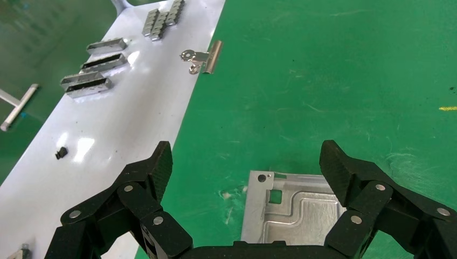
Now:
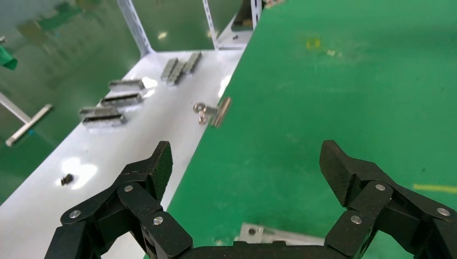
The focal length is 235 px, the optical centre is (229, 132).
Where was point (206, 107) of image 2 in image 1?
[195, 53]
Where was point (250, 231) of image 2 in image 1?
[260, 177]
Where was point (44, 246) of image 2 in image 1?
[51, 220]
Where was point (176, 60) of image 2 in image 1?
[157, 11]
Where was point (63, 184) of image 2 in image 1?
[58, 158]
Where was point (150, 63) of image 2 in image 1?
[128, 19]
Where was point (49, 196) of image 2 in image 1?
[46, 171]
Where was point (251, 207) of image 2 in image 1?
[258, 153]
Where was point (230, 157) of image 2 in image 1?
[228, 103]
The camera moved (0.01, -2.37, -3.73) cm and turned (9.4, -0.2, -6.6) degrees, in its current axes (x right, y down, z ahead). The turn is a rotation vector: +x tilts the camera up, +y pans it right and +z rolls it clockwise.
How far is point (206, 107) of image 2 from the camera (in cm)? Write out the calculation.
Match in image 1: (195, 53)
Lens distortion: small
Without the rotation = (195, 53) rotated by (-9.4, 0.2, 6.6) degrees = (204, 91)
Disparity in y = 91 - 107 = -16 px
Pixels from centre = 91 - 132 = -41 px
Depth = (focal length * move down - pixels from centre * move ahead) / disparity = (235 * (-2.37) - (-41) * (-3.73)) / (-16) = (-556.95 - 152.93) / (-16) = -709.88 / (-16) = 44.4 cm
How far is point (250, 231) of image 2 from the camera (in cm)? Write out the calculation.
Match in image 1: (260, 177)
Lens distortion: small
Without the rotation = (260, 177) rotated by (-9.4, 0.2, 6.6) degrees = (254, 222)
Disparity in y = 222 - 231 = -9 px, too small to triangulate
Depth by eye ≈ 25.5 cm
